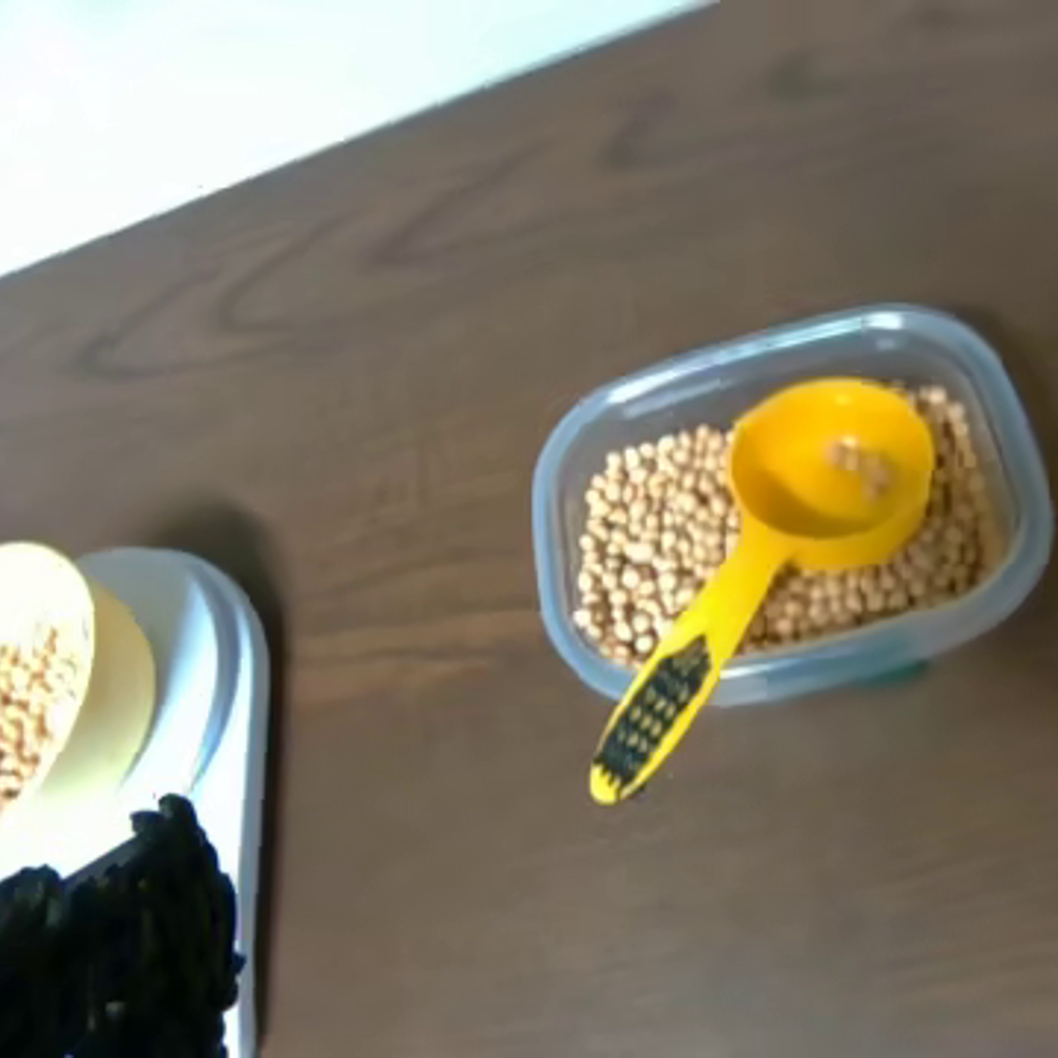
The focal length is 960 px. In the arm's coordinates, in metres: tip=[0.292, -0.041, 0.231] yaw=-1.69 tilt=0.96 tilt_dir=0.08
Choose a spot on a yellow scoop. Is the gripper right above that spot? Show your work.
Yellow scoop: pixel (833, 445)
Going straight down, the gripper lands at: (874, 991)
Gap right in the picture ~ 0.007 m (measured in the arm's xy plane; from this camera angle, the point appears left of the landing spot)
Gap up in the picture ~ 0.165 m
Picture right, in the arm's axes = (cos(yaw), sin(yaw)) = (cos(-1.69), sin(-1.69)) = (-0.119, -0.993)
Picture up, in the arm's axes = (-sin(yaw), cos(yaw)) = (0.993, -0.119)
Move = gap right * picture right + gap up * picture up = 0.007 * (-0.119, -0.993) + 0.165 * (0.993, -0.119) = (0.163, -0.027) m
Goal = tip + move = (0.292, -0.041) + (0.163, -0.027) = (0.455, -0.068) m
Distance to move = sqrt(0.163**2 + (-0.027)**2) = 0.165 m
Lined up (within 0.02 m)? 0.165 >= 0.02, so no
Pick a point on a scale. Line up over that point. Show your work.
Scale: pixel (207, 745)
Going straight down, the gripper lands at: (874, 991)
Gap right in the picture ~ -0.248 m
Gap up in the picture ~ 0.087 m
Picture right, in the arm's axes = (cos(yaw), sin(yaw)) = (cos(-1.69), sin(-1.69)) = (-0.119, -0.993)
Picture up, in the arm's axes = (-sin(yaw), cos(yaw)) = (0.993, -0.119)
Move = gap right * picture right + gap up * picture up = -0.248 * (-0.119, -0.993) + 0.087 * (0.993, -0.119) = (0.116, 0.236) m
Goal = tip + move = (0.292, -0.041) + (0.116, 0.236) = (0.408, 0.195) m
Distance to move = sqrt(0.116**2 + 0.236**2) = 0.263 m
Lined up to begin with (within 0.02 m)? 0.263 >= 0.02, so no
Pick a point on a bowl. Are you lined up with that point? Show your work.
Bowl: pixel (16, 586)
Going straight down, the gripper lands at: (874, 991)
Gap right in the picture ~ -0.321 m
Gap up in the picture ~ 0.145 m
Picture right, in the arm's axes = (cos(yaw), sin(yaw)) = (cos(-1.69), sin(-1.69)) = (-0.119, -0.993)
Picture up, in the arm's axes = (-sin(yaw), cos(yaw)) = (0.993, -0.119)
Move = gap right * picture right + gap up * picture up = -0.321 * (-0.119, -0.993) + 0.145 * (0.993, -0.119) = (0.182, 0.301) m
Goal = tip + move = (0.292, -0.041) + (0.182, 0.301) = (0.474, 0.260) m
Distance to move = sqrt(0.182**2 + 0.301**2) = 0.352 m
Lined up (within 0.02 m)? 0.352 >= 0.02, so no
